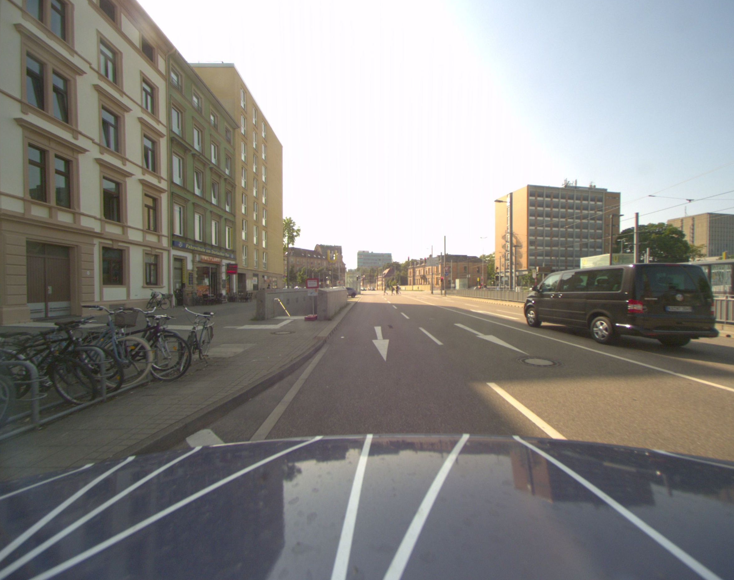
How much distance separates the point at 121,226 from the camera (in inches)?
592

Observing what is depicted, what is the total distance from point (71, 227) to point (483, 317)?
18.9 meters

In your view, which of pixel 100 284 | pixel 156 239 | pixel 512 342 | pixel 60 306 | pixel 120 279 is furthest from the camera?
pixel 156 239

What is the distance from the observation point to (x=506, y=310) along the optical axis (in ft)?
60.0

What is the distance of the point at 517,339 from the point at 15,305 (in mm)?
17250

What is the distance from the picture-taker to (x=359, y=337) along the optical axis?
9.35m

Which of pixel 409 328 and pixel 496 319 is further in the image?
pixel 496 319

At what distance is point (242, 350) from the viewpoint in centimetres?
723

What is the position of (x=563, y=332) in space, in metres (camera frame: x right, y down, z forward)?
(6.60, 1.44, 9.45)

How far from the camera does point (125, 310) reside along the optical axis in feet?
49.9

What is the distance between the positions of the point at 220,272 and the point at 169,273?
6.43m

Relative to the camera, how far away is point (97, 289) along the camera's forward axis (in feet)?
45.2

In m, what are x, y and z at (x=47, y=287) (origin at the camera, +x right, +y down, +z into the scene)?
(-13.08, -0.10, 11.81)

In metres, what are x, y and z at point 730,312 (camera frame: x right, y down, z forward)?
(6.80, 0.42, 5.25)

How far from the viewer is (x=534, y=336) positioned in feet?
28.0

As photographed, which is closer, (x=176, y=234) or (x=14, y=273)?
(x=14, y=273)

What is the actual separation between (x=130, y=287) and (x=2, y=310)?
564 cm

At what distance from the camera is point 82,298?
12.9 meters

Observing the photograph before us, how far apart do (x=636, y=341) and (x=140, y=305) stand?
69.2 feet

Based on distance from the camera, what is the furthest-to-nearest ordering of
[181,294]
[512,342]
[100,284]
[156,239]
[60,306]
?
[181,294], [156,239], [100,284], [60,306], [512,342]

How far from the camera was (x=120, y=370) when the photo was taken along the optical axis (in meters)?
4.20

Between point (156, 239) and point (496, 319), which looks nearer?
point (496, 319)

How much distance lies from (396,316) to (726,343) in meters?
11.0
